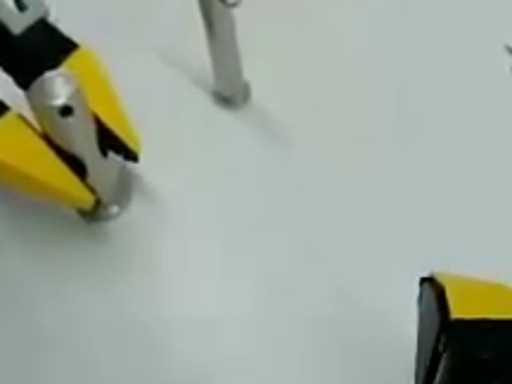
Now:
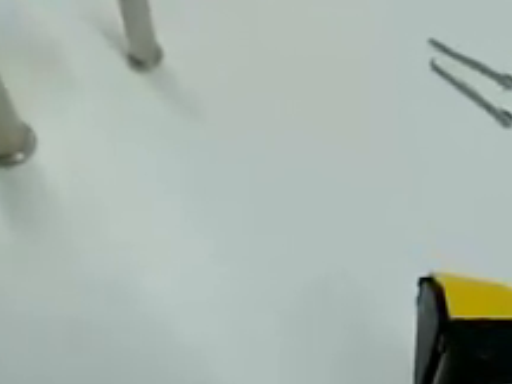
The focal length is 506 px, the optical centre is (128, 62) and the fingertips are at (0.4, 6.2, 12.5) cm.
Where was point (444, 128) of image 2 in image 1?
out of view
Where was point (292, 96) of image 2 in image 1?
[387, 117]
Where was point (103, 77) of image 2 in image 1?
[194, 117]
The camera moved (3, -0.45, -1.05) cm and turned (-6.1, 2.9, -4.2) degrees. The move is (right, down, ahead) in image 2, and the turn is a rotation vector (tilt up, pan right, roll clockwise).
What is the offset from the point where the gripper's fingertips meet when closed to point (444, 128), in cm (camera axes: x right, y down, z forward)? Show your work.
Same point in image 1: out of view, so can't triangulate
Depth by eye: about 18.6 cm
Right of the camera: about 13.6 cm
Down from the camera: about 2.9 cm
Offset = (right, down, depth) - fingertips = (13.6, 2.9, 18.6) - (0.4, 6.2, 12.5) = (13.2, -3.3, 6.1) cm
Between the fingers? no
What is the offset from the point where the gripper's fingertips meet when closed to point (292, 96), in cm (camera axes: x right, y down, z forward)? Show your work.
Same point in image 1: (387, 117)
Lens distortion: too large to triangulate
Depth by eye: about 21.9 cm
Right of the camera: about 7.4 cm
Down from the camera: about 1.5 cm
Offset = (right, down, depth) - fingertips = (7.4, 1.5, 21.9) - (0.4, 6.2, 12.5) = (7.0, -4.7, 9.4) cm
Between the fingers? no
